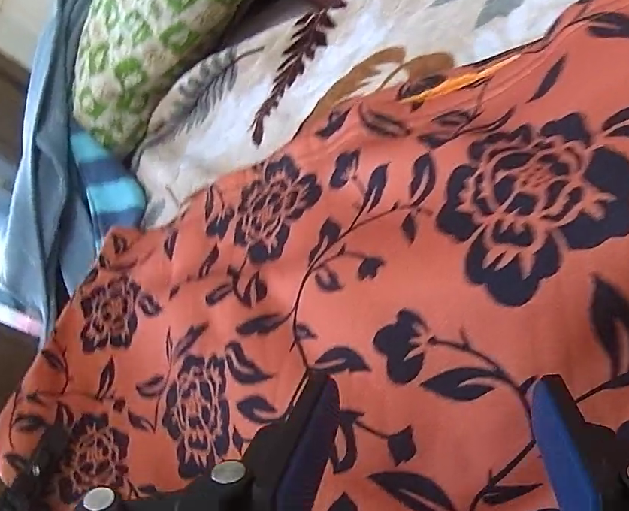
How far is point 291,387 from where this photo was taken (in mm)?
198

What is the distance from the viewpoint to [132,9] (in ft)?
1.445

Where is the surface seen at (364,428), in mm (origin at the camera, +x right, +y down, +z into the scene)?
(17, 66, 167)

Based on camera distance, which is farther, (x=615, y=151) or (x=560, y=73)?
(x=560, y=73)

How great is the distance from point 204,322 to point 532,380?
19.3 centimetres

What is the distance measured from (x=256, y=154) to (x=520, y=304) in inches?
11.42

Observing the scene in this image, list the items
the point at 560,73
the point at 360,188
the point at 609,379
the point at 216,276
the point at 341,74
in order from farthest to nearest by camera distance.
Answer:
1. the point at 341,74
2. the point at 216,276
3. the point at 360,188
4. the point at 560,73
5. the point at 609,379

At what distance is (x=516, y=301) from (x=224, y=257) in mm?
208

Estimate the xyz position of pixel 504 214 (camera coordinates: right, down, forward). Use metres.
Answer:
(0.064, -0.014, 0.148)

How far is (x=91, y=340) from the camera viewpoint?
357 mm

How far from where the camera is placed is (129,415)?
297 mm

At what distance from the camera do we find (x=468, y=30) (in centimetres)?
26.5

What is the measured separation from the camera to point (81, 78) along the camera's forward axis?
50.8cm

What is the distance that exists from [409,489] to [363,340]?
61 millimetres

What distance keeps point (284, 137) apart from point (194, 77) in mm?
192

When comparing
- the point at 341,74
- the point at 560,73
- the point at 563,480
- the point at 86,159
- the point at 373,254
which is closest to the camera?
the point at 563,480

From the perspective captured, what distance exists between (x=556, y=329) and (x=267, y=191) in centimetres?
21.2

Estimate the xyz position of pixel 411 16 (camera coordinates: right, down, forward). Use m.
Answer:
(0.066, -0.186, 0.319)

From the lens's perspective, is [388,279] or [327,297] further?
[327,297]

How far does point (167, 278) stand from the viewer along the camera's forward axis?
337mm

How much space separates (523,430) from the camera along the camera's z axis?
12.8 cm

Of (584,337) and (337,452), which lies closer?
(584,337)

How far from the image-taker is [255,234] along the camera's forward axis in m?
0.286
